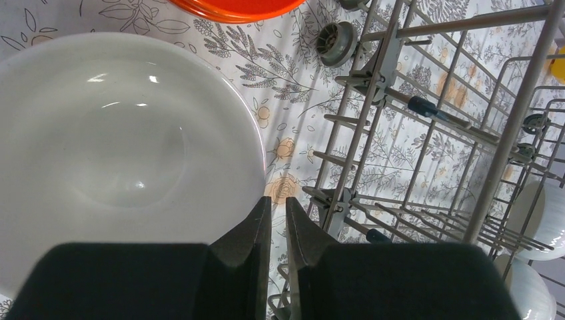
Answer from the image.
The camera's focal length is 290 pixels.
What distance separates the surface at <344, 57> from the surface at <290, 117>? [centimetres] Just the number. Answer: 6.5
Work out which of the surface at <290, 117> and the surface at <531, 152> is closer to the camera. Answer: surface at <290, 117>
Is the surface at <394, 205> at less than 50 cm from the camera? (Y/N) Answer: Y
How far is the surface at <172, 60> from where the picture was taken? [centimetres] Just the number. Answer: 11.7
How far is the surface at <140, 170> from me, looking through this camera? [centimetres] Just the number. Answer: 17.6
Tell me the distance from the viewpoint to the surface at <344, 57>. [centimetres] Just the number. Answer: 21.9
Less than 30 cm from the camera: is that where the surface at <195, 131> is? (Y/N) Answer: Y
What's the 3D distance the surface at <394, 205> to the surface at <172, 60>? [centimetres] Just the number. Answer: 32.4
